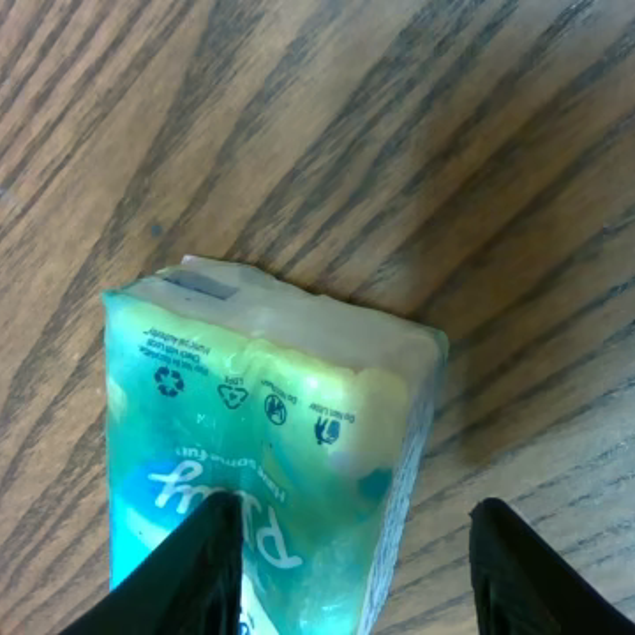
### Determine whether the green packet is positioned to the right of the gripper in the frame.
No

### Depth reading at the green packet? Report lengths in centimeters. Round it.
8

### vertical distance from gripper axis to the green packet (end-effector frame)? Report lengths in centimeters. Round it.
3 up

